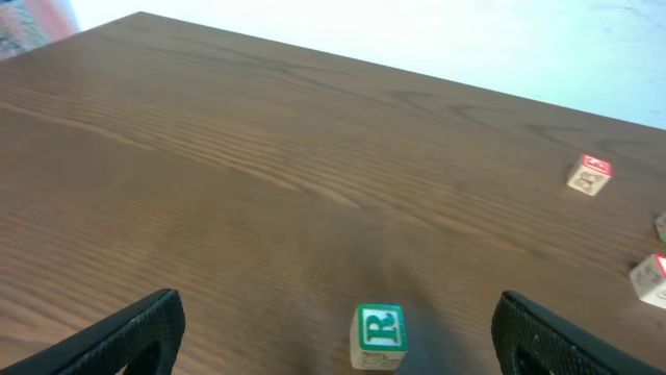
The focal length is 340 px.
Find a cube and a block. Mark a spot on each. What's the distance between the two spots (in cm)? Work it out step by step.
Cube: pixel (648, 274), depth: about 28.1 cm
Block: pixel (590, 173), depth: about 36.9 cm
Offset across the image: about 9.0 cm
Depth offset = 36.9 - 28.1 = 8.8 cm
Total distance = sqrt(offset across the image^2 + depth offset^2) = sqrt(9.0^2 + 8.8^2) = 12.6 cm
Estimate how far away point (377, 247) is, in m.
0.291
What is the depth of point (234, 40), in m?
0.585
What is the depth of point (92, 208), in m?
0.286
